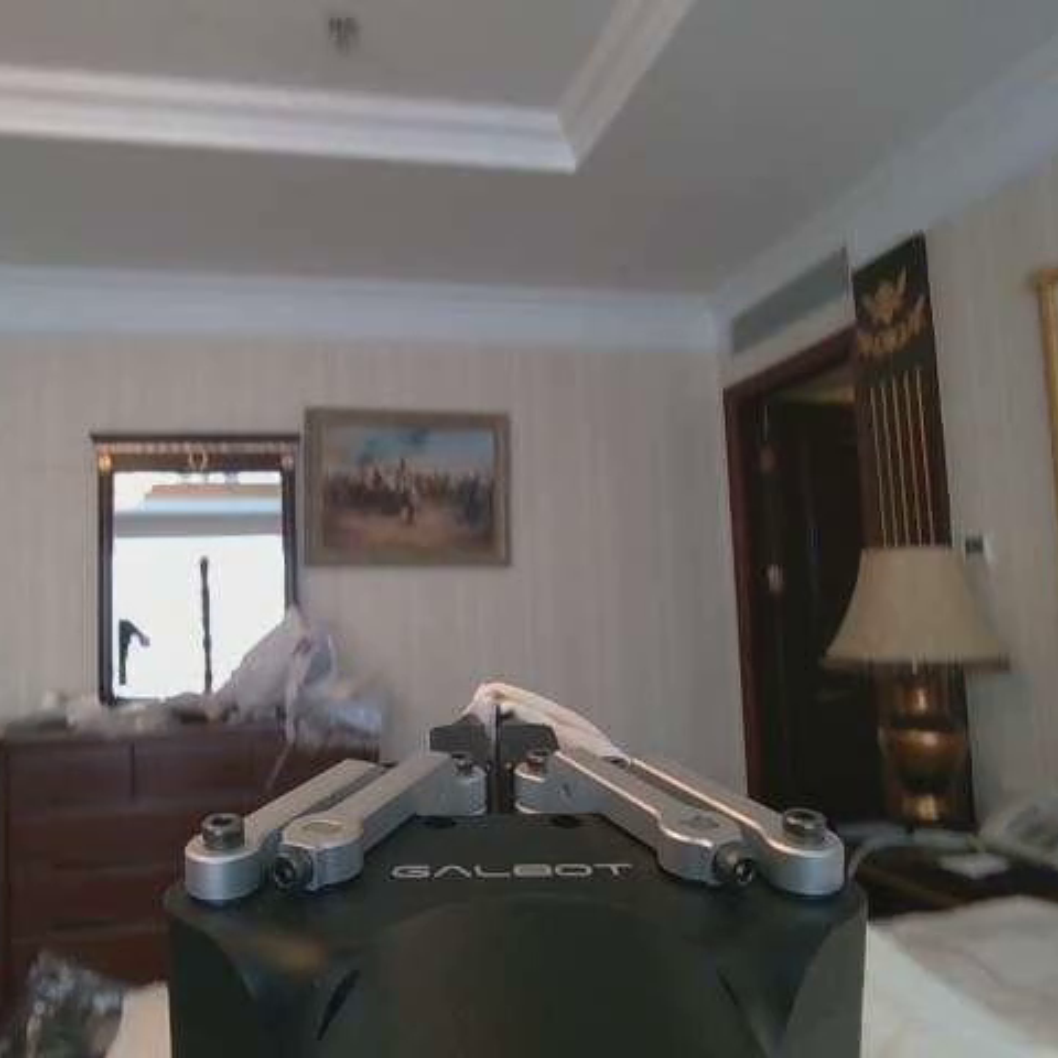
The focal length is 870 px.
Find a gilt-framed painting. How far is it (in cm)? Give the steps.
Location: (406, 488)
Edges: (300, 487), (508, 487)
Size in pixels = 508 - 300 = 208 px
Physical size: about 80.7 cm
Distance = focal length * physical size / size in pixels = 870 * 80.7 / 208 = 337.5 cm
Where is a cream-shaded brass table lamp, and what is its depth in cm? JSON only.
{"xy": [918, 664], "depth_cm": 216.1}
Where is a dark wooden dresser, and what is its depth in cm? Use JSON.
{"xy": [150, 827], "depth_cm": 260.9}
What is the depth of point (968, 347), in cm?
239.0
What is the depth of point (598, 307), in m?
3.601
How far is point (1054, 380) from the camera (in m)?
2.119
